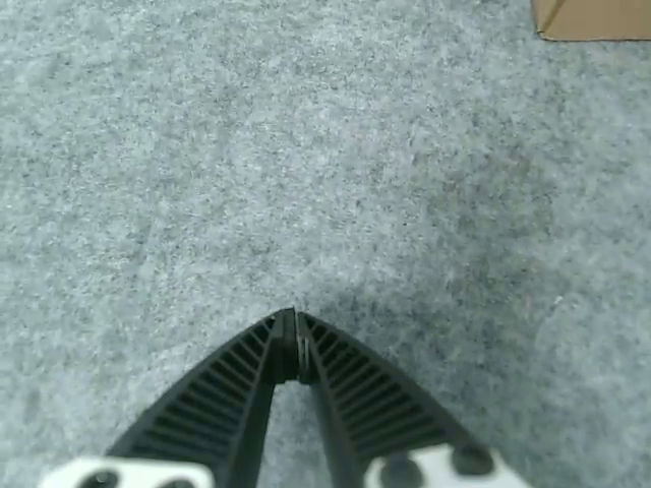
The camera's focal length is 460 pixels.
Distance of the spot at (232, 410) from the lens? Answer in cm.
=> 9.3cm
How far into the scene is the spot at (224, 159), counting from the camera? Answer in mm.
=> 176mm
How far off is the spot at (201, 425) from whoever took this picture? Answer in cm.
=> 8.8cm
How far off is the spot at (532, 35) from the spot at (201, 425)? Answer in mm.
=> 199mm
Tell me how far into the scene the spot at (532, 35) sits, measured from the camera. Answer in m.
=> 0.196m
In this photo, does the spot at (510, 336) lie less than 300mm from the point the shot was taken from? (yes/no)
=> Yes
